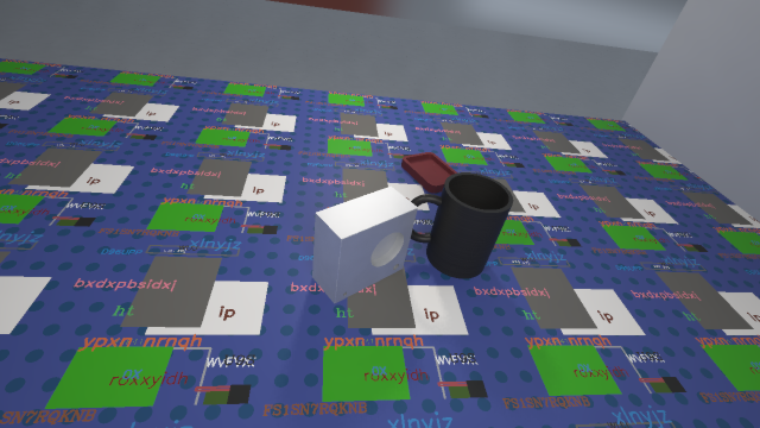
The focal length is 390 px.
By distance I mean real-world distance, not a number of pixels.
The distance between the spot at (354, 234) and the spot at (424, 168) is 30.3 cm.
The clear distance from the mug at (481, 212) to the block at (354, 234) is 1.2 cm.
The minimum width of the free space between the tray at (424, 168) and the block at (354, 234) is 14.9 cm.
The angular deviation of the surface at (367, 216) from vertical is 90 degrees.
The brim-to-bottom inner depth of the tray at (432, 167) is 0.8 cm.
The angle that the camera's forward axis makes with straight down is 53 degrees.
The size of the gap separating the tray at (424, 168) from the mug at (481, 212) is 9.6 cm.
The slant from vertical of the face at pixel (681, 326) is 90 degrees.
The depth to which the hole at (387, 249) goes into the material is 1.1 cm.
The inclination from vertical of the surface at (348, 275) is 0 degrees.
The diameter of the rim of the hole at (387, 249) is 4.4 cm.
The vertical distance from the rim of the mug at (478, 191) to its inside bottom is 9.1 cm.
